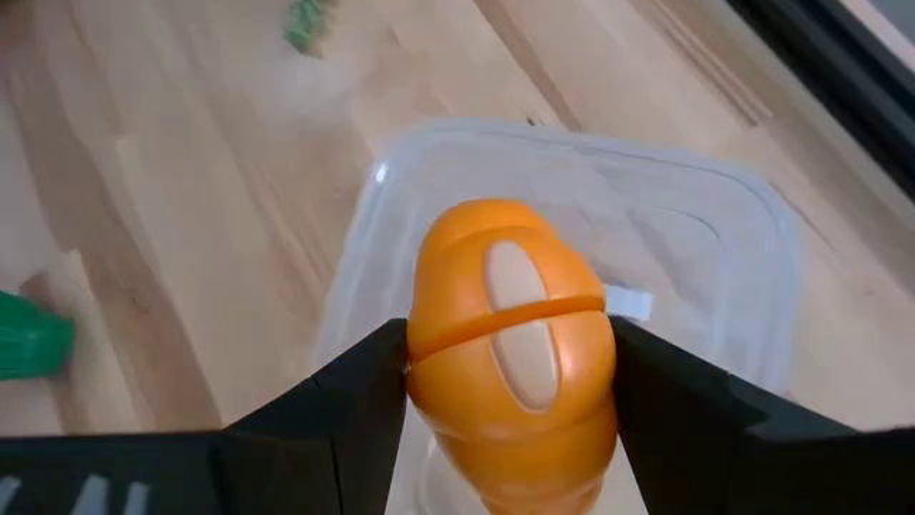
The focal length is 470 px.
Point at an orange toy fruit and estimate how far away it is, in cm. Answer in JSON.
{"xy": [509, 334], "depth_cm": 8.0}
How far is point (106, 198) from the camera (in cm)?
26.7
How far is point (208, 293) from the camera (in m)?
0.244
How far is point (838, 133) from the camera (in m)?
0.200
